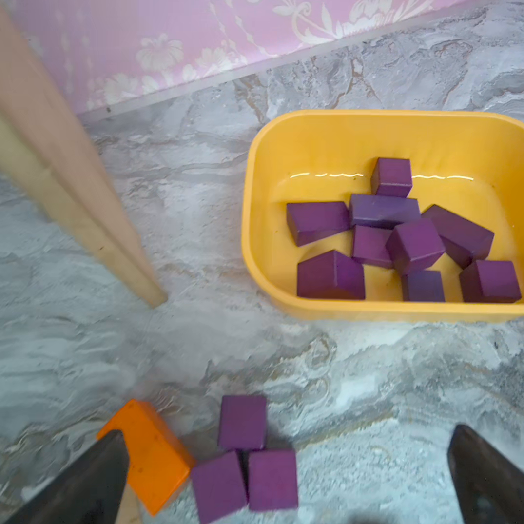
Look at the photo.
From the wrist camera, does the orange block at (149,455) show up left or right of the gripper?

left

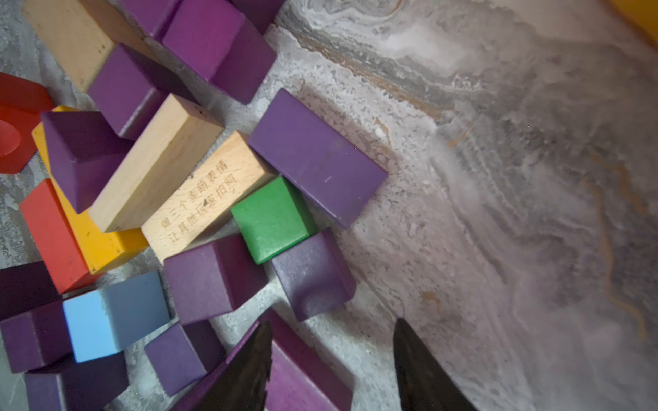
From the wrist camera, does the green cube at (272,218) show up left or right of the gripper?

left

